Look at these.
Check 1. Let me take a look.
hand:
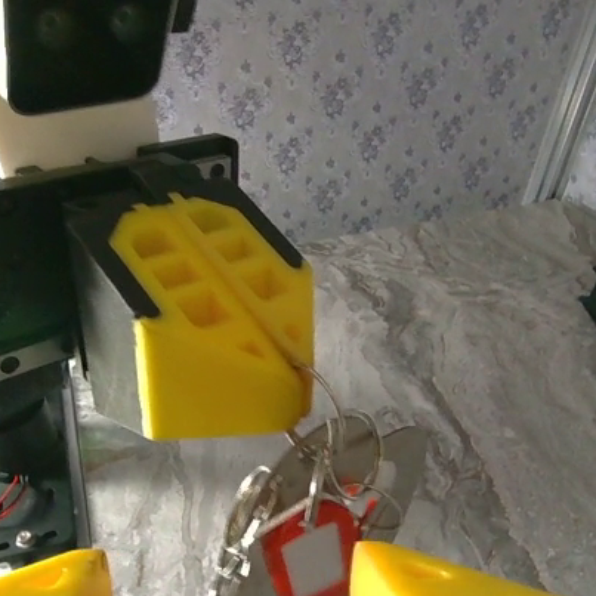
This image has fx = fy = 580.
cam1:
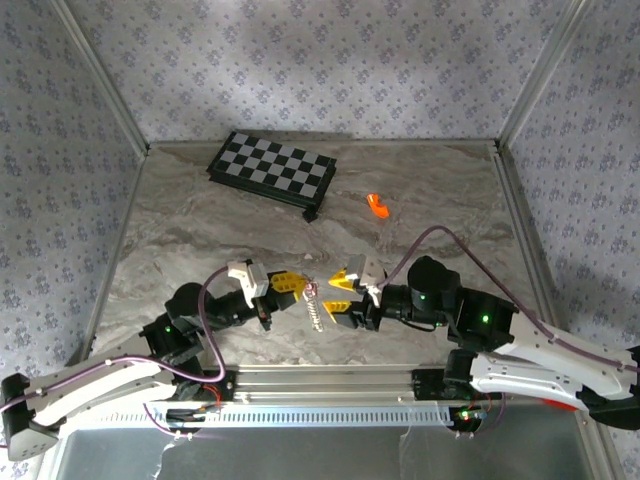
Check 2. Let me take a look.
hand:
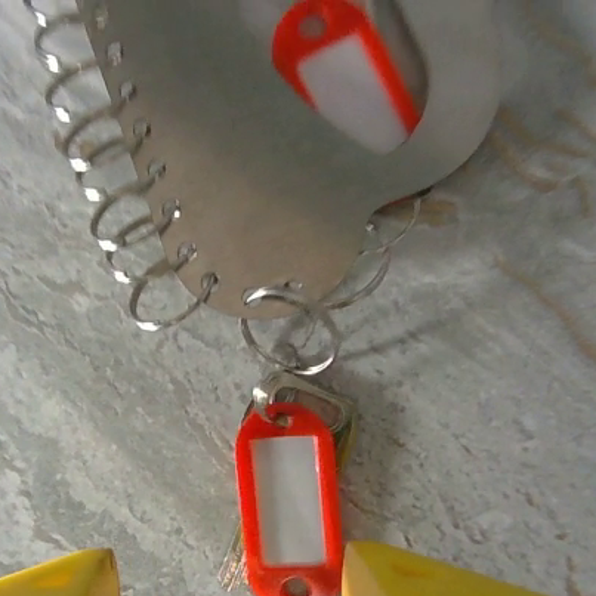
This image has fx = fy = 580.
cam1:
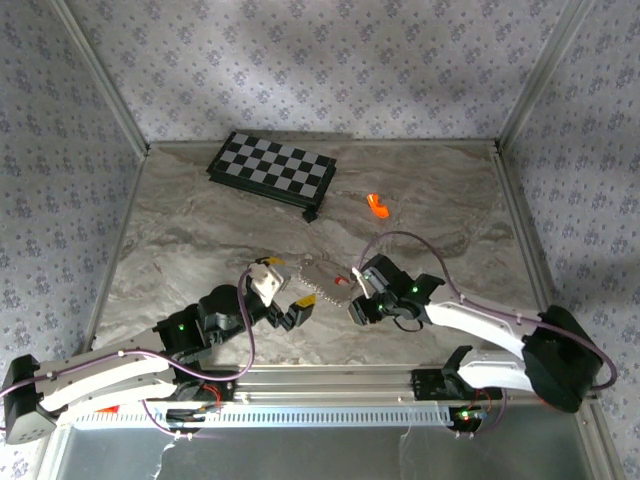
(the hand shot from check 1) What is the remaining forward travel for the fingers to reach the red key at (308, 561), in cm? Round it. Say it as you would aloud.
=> three centimetres
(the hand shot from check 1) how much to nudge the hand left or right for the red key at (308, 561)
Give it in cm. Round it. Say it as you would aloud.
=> two centimetres right
